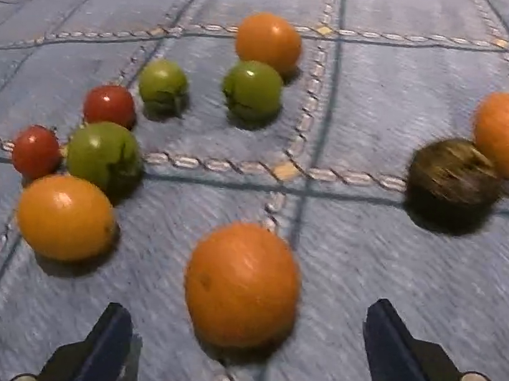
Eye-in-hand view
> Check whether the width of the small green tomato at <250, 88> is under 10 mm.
Nope
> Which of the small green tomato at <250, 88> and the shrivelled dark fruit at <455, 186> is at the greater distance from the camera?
The small green tomato
